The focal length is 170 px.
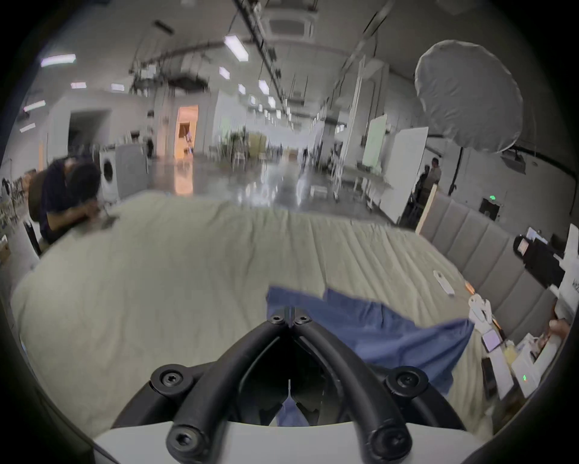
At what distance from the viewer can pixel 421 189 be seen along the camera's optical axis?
10.814 ft

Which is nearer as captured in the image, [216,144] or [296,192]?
[296,192]

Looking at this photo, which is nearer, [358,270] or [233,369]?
[233,369]

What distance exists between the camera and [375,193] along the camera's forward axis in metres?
3.546

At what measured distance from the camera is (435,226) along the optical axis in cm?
86.3

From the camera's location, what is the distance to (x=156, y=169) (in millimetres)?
3818

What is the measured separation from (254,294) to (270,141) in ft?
23.949

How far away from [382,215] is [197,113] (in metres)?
7.366

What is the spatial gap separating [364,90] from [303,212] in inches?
243.46

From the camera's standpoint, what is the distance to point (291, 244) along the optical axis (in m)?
0.622

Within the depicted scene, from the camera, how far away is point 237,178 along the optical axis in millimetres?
3679

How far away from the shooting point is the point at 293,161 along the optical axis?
654.6 centimetres

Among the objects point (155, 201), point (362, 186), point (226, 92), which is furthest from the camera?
point (226, 92)

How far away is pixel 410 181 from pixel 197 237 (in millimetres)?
2947

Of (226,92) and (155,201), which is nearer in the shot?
(155,201)

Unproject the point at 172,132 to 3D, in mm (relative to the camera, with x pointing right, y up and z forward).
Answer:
(-4787, 4100, 5196)

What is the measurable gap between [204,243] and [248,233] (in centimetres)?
17.4

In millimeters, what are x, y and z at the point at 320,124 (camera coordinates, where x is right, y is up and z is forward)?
(1277, 4503, 6185)

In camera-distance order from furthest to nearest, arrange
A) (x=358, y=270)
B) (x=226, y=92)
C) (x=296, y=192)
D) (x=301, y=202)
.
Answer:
(x=226, y=92)
(x=296, y=192)
(x=301, y=202)
(x=358, y=270)

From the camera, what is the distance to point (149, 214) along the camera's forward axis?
0.619m

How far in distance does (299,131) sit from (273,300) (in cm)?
747.7

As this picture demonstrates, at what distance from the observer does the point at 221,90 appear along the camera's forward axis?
5.223m

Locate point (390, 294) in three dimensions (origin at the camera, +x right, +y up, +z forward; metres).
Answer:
(0.316, -0.194, 0.457)
